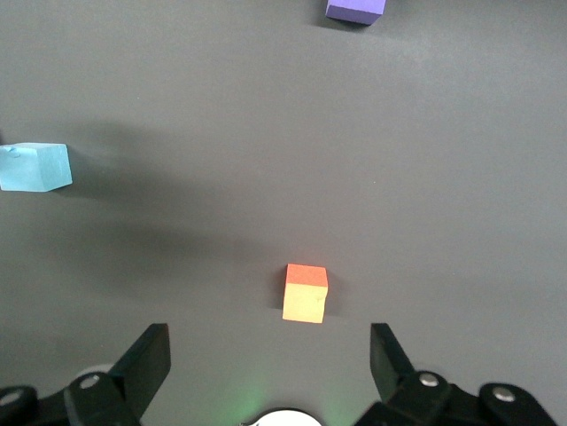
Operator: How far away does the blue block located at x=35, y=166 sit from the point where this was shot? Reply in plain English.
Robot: The blue block located at x=35, y=166 is at a depth of 452 millimetres.
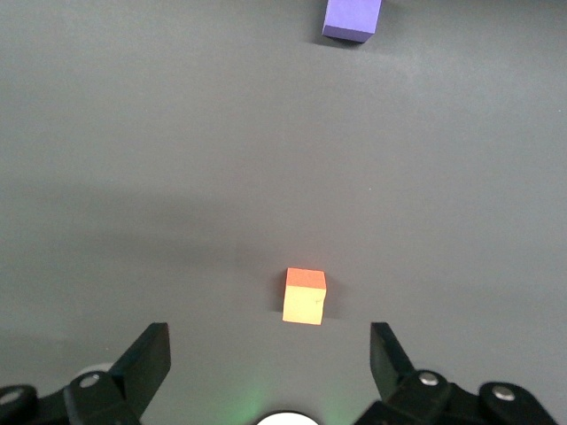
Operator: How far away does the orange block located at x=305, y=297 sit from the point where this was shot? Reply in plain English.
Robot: The orange block located at x=305, y=297 is at a depth of 516 millimetres.
